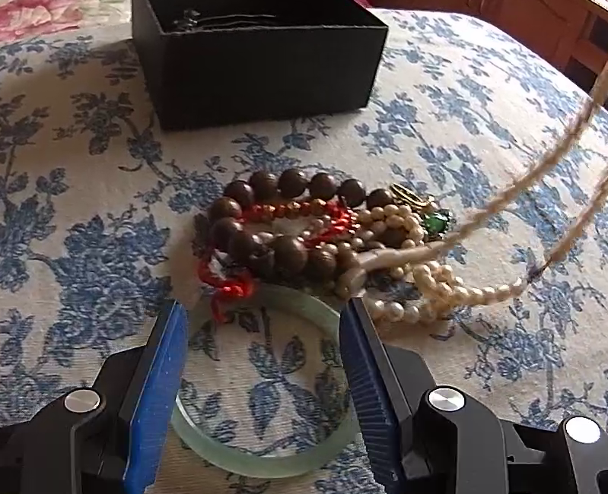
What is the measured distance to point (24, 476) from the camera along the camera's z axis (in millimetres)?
56

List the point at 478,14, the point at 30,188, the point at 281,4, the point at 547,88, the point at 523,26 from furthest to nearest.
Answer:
the point at 478,14, the point at 523,26, the point at 547,88, the point at 281,4, the point at 30,188

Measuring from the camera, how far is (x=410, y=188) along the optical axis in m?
0.237

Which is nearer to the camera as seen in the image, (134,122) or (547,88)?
(134,122)

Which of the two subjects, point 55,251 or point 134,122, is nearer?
point 55,251

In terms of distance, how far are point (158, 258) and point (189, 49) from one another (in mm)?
98

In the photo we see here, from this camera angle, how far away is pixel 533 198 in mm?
250

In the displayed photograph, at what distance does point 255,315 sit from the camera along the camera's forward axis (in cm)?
17.3

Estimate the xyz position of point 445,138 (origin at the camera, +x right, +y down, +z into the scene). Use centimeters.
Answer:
(8.9, -6.5, 27.6)

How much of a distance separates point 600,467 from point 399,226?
0.473 feet

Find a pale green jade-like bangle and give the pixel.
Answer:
[265,454]

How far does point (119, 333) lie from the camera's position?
0.514ft

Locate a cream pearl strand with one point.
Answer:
(596, 204)

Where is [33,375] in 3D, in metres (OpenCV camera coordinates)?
(-0.091, 0.047, 0.138)

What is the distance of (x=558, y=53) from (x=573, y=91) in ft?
3.325

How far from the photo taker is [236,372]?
156mm

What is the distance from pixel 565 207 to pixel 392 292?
0.472 feet

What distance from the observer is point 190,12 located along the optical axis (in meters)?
0.293

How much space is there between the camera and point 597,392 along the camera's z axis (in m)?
0.172
